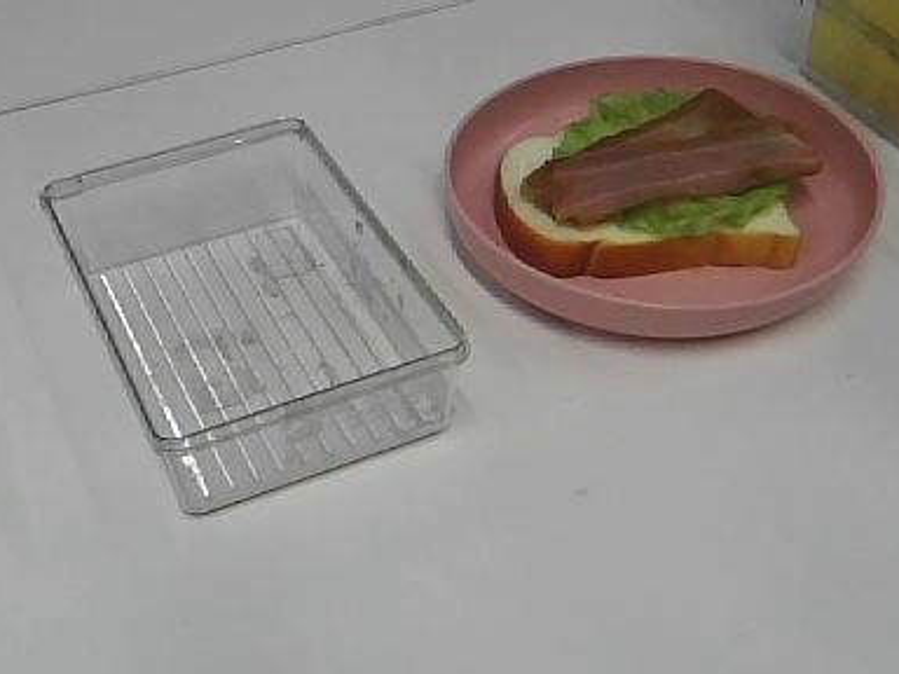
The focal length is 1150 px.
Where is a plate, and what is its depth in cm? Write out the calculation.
Position in the image: (839, 200)
Edges: (448, 196), (883, 196)
Apparent size = 883 - 448 = 435 px
Actual size: about 20.3 cm
Depth = focal length * actual size / apparent size = 1150 * 20.3 / 435 = 53.7 cm
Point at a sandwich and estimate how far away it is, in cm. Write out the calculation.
Position in the image: (673, 176)
Edges: (496, 189), (810, 174)
Apparent size = sqrt((810 - 496)^2 + (189 - 174)^2) = 314 px
Actual size: about 15.0 cm
Depth = focal length * actual size / apparent size = 1150 * 15.0 / 314 = 54.9 cm
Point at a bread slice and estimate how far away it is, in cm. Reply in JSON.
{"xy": [567, 251], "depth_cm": 54.5}
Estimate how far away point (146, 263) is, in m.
0.58
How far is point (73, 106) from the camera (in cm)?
67.6
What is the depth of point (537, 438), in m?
0.49
